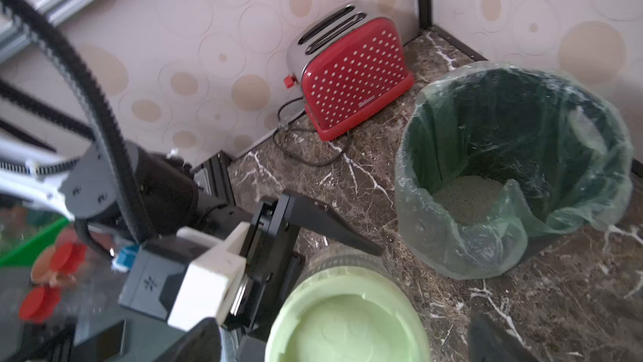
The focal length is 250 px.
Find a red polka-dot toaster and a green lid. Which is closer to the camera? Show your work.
Red polka-dot toaster: at (345, 58), depth ~ 52.8 cm
Green lid: at (348, 348), depth ~ 11.9 cm
Depths: 11.9 < 52.8
Closer to the camera: green lid
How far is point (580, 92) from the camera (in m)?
0.255
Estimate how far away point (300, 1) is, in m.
0.602
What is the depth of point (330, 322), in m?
0.120
